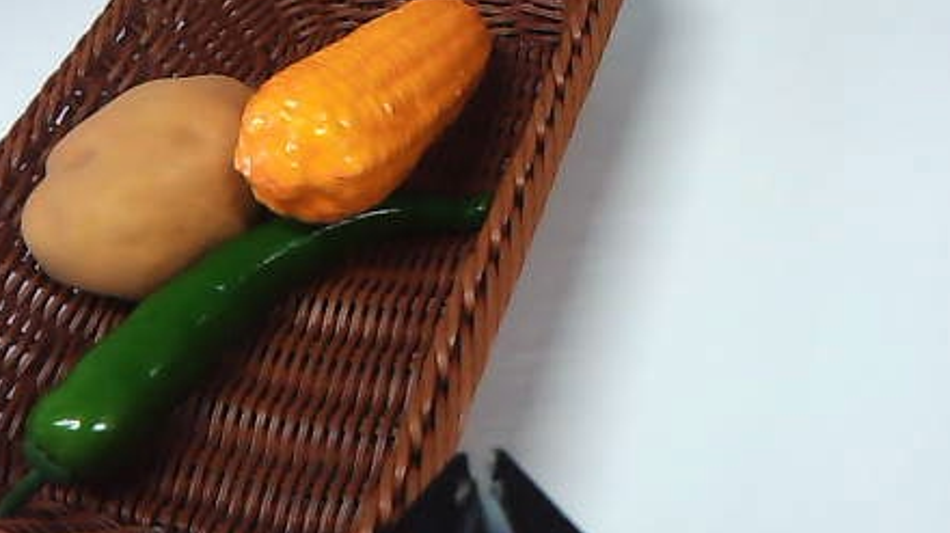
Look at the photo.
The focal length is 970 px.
Input: Relative to the potato at column 141, row 190, how far left/right, up/down and forward/back is the bumpy orange-yellow corn at column 337, row 130, using the camera's directions? In millimetres, please.
Output: right by 62 millimetres / up by 16 millimetres / back by 15 millimetres
Input: The bumpy orange-yellow corn narrower than 20 millimetres?
Output: no
